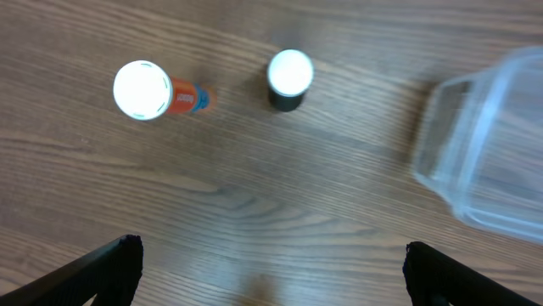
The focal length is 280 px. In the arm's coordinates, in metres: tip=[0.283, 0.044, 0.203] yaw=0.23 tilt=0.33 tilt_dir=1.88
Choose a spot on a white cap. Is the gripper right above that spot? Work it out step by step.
White cap: at (142, 83)
Where the gripper would land: (276, 161)
Offset right in the picture ≈ -0.079 m
Offset up in the picture ≈ 0.065 m
Picture right, in the arm's axes = (cos(yaw), sin(yaw)) = (cos(0.23), sin(0.23)) = (0.974, 0.228)
Picture up, in the arm's axes = (-sin(yaw), cos(yaw)) = (-0.228, 0.974)
Move = offset right · picture right + offset up · picture up = -0.079 · (0.974, 0.228) + 0.065 · (-0.228, 0.974) = (-0.092, 0.045) m
New position = tip + move = (0.283, 0.044) + (-0.092, 0.045) = (0.191, 0.089) m
Length of the move = √((-0.092)² + 0.045²) = 0.102 m
Lined up (within 0.02 m)? 0.102 ≥ 0.02, so no
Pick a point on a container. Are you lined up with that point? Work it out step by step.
Container: at (485, 115)
Where the gripper would land: (276, 161)
Offset right in the picture ≈ 0.148 m
Offset up in the picture ≈ 0.050 m
Picture right, in the arm's axes = (cos(yaw), sin(yaw)) = (cos(0.23), sin(0.23)) = (0.974, 0.228)
Picture up, in the arm's axes = (-sin(yaw), cos(yaw)) = (-0.228, 0.974)
Move = offset right · picture right + offset up · picture up = 0.148 · (0.974, 0.228) + 0.050 · (-0.228, 0.974) = (0.133, 0.082) m
New position = tip + move = (0.283, 0.044) + (0.133, 0.082) = (0.416, 0.126) m
Length of the move = √(0.133² + 0.082²) = 0.156 m
Lined up (within 0.02 m)? 0.156 ≥ 0.02, so no
